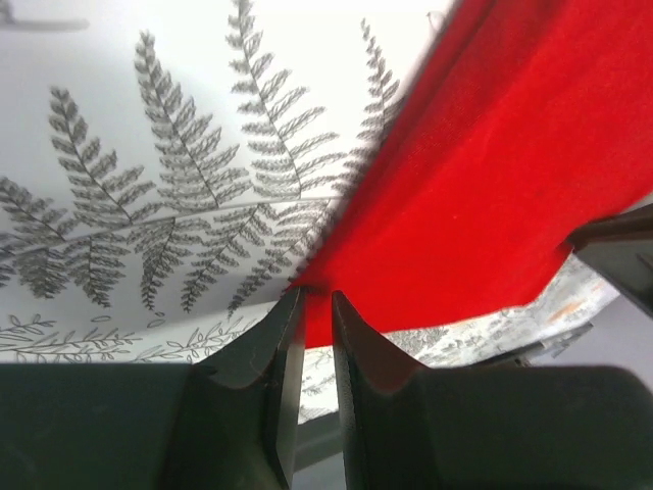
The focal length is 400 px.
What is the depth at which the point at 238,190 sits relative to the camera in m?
0.104

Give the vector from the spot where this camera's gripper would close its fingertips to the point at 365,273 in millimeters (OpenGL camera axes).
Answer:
(20, 9, -7)

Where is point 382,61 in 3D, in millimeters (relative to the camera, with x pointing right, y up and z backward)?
(16, 46, -98)

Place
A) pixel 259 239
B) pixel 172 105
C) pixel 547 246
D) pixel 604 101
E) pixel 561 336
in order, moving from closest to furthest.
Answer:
pixel 172 105
pixel 259 239
pixel 604 101
pixel 547 246
pixel 561 336

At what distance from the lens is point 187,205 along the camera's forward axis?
0.100 metres

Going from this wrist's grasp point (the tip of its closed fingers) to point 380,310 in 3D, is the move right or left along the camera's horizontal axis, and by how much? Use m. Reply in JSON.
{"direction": "right", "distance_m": 0.030}

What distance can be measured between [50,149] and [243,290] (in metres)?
0.074

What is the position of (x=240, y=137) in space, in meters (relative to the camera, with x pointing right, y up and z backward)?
(-0.018, 0.026, -0.093)

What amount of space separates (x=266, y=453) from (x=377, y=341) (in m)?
0.039

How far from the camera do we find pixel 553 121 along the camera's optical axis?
0.461 ft

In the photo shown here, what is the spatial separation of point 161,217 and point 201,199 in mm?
11

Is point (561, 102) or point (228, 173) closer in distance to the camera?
point (228, 173)

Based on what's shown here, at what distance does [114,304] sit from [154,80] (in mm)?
65

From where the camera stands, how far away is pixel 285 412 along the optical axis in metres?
0.085

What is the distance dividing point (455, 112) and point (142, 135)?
3.31 inches

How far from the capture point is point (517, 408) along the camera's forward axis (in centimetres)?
3.1

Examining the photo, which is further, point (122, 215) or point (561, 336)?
point (561, 336)

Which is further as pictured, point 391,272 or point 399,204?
point 391,272

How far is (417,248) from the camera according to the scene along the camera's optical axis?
16.0cm

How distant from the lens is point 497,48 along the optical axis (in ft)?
0.343

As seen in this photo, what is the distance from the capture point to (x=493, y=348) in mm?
427

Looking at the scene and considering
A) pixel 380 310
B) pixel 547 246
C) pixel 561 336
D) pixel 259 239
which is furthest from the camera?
pixel 561 336

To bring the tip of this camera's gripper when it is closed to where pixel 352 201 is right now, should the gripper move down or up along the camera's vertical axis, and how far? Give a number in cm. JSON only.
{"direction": "up", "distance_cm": 3.3}

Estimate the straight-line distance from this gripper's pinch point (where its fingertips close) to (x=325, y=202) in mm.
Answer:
41

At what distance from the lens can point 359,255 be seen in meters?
0.144

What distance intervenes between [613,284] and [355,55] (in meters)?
0.251

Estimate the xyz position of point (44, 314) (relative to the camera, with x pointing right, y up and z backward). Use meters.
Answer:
(-0.071, -0.017, -0.102)
